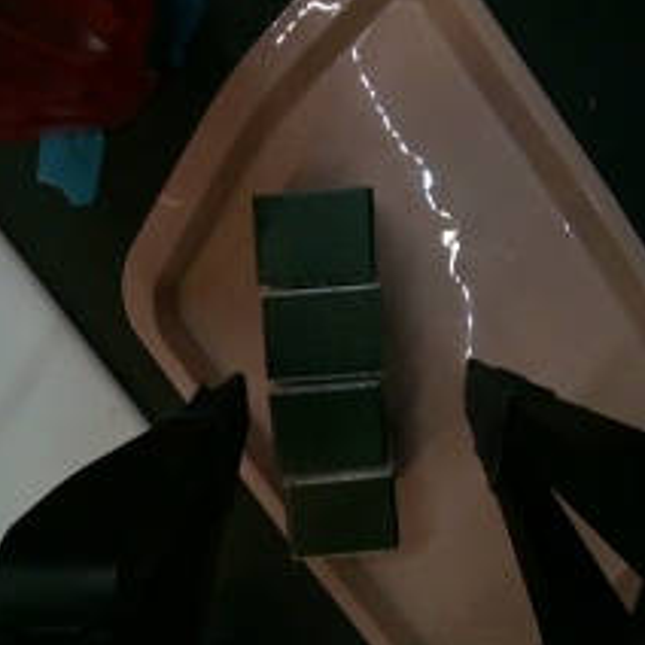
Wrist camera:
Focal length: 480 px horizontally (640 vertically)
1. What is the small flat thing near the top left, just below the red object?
A torn piece of blue tape
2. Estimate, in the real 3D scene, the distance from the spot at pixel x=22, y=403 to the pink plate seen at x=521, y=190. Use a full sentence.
From the spot at pixel x=22, y=403 to the pink plate seen at x=521, y=190 it is 0.209 m.
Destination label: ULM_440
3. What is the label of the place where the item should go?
ULM_440
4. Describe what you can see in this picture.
Four dark green blocks sit in a row on a shiny pinkish tray, with two black gripper fingers reaching in from the bottom corners. The tray rests on a dark surface. A red object and a scrap of blue are at the upper left, and part of a white object shows at the left edge.
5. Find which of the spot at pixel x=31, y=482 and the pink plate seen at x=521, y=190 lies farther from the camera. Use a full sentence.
Comparing the pink plate seen at x=521, y=190 and the spot at pixel x=31, y=482, the more distant object is the spot at pixel x=31, y=482.
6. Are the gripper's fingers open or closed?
The fingers are open, with a wide gap between them.
